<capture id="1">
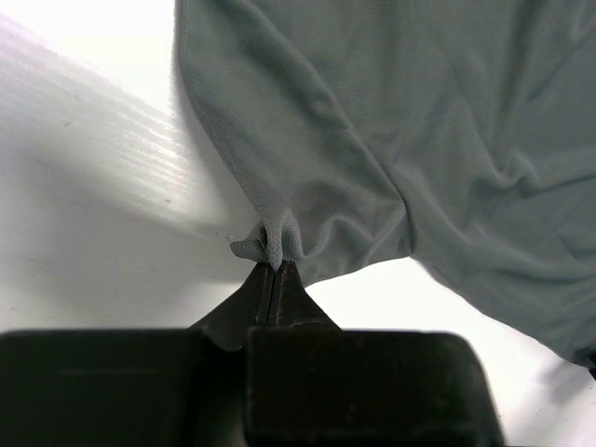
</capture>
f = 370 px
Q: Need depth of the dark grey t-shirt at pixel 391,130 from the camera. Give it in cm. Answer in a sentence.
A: Relative to the camera, the dark grey t-shirt at pixel 391,130 sits at a depth of 18.3 cm.
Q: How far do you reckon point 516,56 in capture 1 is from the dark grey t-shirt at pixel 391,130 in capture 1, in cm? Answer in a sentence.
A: Measured in 3D, the distance from point 516,56 in capture 1 to the dark grey t-shirt at pixel 391,130 in capture 1 is 8.2 cm.
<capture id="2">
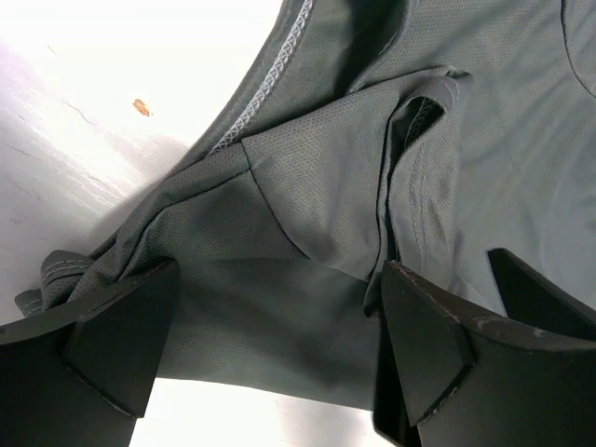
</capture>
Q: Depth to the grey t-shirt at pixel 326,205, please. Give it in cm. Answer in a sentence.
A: In this image, the depth of the grey t-shirt at pixel 326,205 is roughly 16.6 cm.
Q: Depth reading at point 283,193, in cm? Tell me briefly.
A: The depth of point 283,193 is 15.2 cm.
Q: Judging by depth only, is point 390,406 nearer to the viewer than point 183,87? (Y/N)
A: N
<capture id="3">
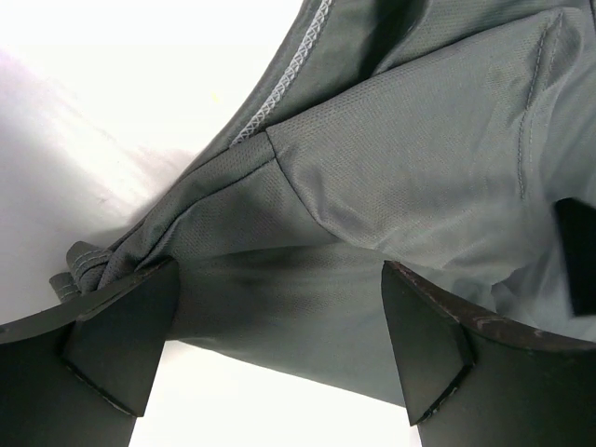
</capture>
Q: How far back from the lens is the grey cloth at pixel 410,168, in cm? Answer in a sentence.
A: The distance from the camera to the grey cloth at pixel 410,168 is 18.8 cm.
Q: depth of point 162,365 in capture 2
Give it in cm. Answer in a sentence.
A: Relative to the camera, point 162,365 in capture 2 sits at a depth of 16.2 cm.
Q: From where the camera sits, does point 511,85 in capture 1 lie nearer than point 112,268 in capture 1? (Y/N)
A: N
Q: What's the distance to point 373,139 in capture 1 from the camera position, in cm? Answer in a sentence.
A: From where the picture was taken, point 373,139 in capture 1 is about 18.2 cm away.
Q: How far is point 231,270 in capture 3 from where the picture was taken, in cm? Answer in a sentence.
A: Along the camera's viewing axis, point 231,270 in capture 3 is 16.2 cm out.
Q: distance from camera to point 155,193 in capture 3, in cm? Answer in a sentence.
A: Relative to the camera, point 155,193 in capture 3 sits at a depth of 13.8 cm.
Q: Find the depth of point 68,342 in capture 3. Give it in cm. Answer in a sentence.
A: In camera coordinates, point 68,342 in capture 3 has a depth of 7.9 cm.
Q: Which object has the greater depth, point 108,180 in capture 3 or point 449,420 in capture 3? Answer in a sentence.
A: Ranking point 108,180 in capture 3 and point 449,420 in capture 3 by depth, the farther comes out as point 108,180 in capture 3.
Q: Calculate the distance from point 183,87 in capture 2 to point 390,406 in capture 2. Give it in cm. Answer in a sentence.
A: A string stretched from point 183,87 in capture 2 to point 390,406 in capture 2 would measure 18.1 cm.
